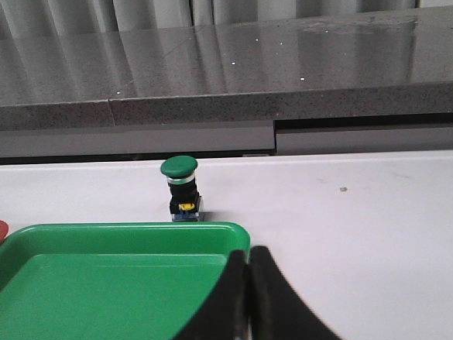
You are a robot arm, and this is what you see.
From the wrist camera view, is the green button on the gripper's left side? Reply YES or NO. YES
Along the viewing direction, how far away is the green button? Looks like 38.8 centimeters.
